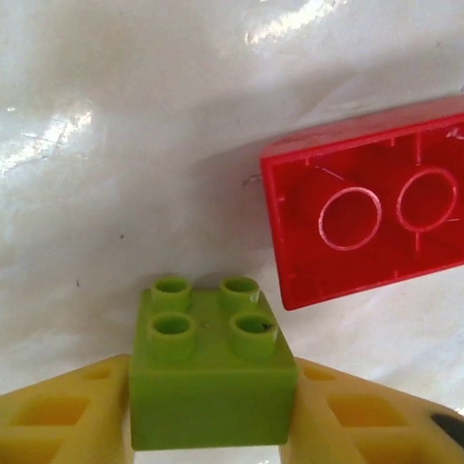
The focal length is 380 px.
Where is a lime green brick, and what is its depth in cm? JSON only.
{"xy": [214, 370], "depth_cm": 7.3}
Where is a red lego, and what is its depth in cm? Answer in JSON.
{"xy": [397, 194], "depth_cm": 7.2}
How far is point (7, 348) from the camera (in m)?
0.097
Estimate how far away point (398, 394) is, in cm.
7.1
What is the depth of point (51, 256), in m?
0.090
